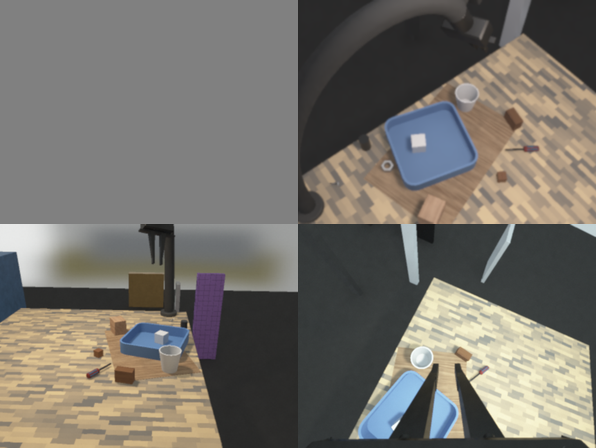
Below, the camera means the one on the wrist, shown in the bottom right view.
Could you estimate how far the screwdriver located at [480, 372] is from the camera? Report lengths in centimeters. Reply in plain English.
The depth of the screwdriver located at [480, 372] is 51.0 centimeters.
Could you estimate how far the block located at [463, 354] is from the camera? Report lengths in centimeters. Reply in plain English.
The depth of the block located at [463, 354] is 49.3 centimeters.
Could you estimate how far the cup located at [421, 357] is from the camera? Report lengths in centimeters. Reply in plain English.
The depth of the cup located at [421, 357] is 49.9 centimeters.
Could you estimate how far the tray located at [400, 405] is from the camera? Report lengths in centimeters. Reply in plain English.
The depth of the tray located at [400, 405] is 43.8 centimeters.
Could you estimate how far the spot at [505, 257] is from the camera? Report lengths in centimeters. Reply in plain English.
The depth of the spot at [505, 257] is 215.5 centimeters.
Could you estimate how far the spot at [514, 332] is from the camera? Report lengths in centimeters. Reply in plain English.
The depth of the spot at [514, 332] is 62.2 centimeters.
